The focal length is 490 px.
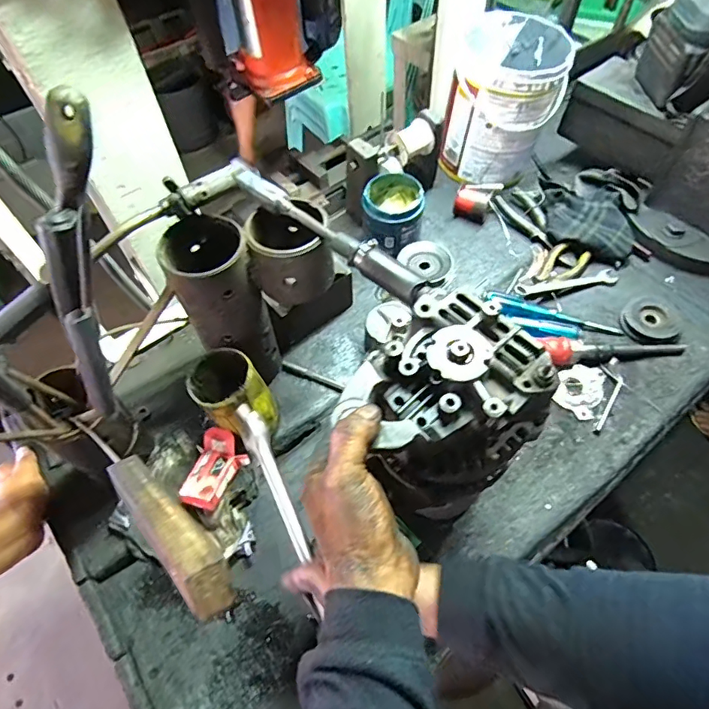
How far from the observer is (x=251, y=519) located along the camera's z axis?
0.577 metres

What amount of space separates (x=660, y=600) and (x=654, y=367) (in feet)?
1.408

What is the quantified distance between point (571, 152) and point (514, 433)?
28.33 inches

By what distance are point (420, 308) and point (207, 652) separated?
42.3 centimetres

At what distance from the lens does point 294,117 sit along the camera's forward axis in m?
1.825

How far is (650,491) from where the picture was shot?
137.7 cm

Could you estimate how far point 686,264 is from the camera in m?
0.730

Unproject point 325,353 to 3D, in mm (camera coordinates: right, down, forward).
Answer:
(-41, -2, 692)

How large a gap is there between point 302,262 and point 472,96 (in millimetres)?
444

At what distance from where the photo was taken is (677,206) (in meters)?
0.739

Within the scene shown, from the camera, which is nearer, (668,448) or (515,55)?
(515,55)

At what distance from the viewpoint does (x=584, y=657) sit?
310mm

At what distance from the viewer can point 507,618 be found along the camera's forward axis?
0.332 metres

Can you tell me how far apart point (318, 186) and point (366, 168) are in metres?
0.373

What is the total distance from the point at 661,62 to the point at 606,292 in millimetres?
335

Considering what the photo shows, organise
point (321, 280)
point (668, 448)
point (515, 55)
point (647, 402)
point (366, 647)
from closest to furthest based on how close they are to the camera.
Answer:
point (366, 647)
point (321, 280)
point (647, 402)
point (515, 55)
point (668, 448)

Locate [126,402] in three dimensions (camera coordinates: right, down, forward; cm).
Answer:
(-30.4, 6.5, 64.8)

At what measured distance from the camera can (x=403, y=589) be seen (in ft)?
0.982

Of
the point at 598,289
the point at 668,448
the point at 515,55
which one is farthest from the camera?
the point at 668,448

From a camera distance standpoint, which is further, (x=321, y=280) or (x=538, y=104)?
(x=538, y=104)

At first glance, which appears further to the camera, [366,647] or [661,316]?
[661,316]

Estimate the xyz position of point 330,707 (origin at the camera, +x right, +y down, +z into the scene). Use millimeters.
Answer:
(-13, 181, 249)

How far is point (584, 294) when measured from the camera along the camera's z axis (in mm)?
727
